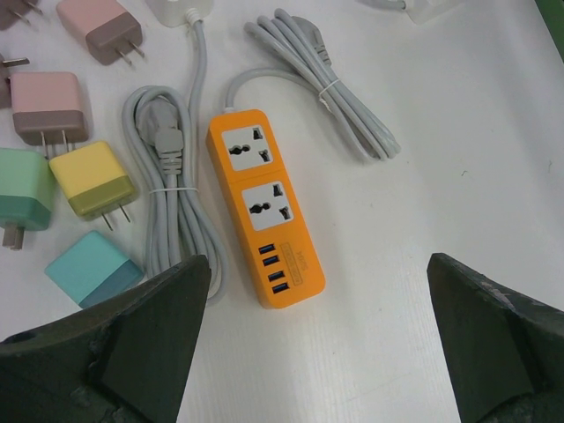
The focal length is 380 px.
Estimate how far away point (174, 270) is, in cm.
12.3
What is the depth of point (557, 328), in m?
0.076
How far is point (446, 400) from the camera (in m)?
0.346
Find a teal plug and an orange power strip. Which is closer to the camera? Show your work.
Teal plug: pixel (19, 182), depth ≈ 23.5 cm
Orange power strip: pixel (246, 156), depth ≈ 29.9 cm
Comparison: 23.5 < 29.9
Answer: teal plug
